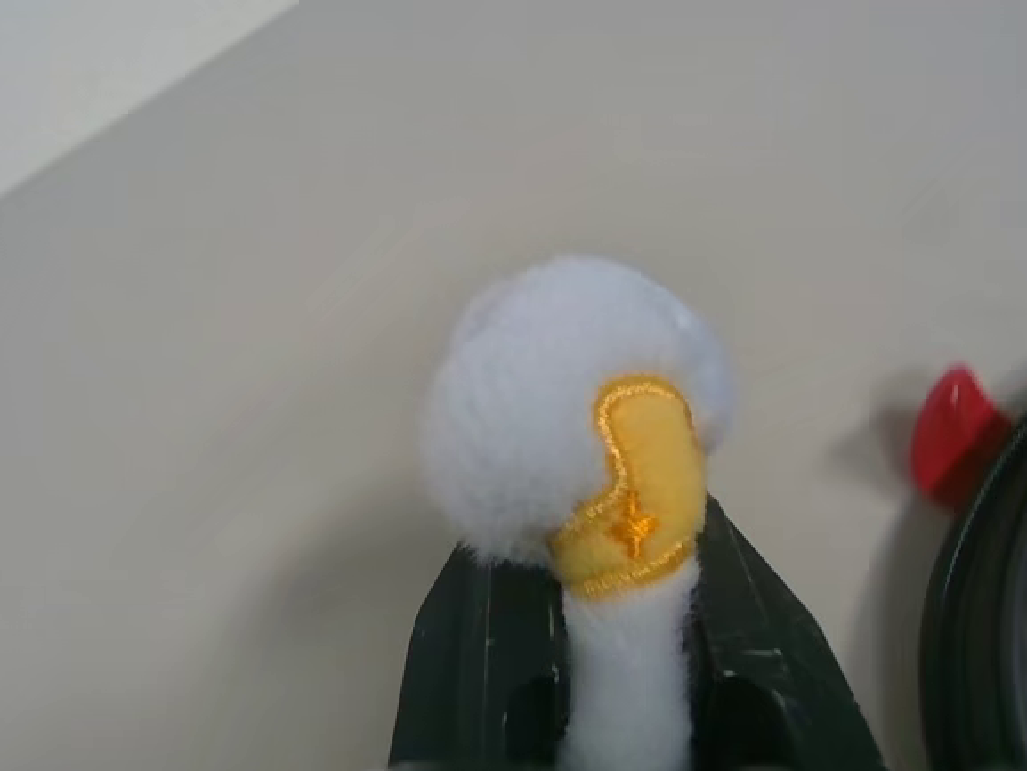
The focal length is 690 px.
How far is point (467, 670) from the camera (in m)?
0.062
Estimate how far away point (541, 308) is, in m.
0.072
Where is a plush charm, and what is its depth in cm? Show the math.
Location: (581, 401)
Edge pixels: (450, 521), (692, 550)
Apparent span = sqrt((692 - 450)**2 + (550 - 521)**2) = 244 px
Real span ~ 2.4 cm
Distance = focal length * real span / apparent span = 690 * 2.4 / 244 = 6.8 cm
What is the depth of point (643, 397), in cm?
6.7
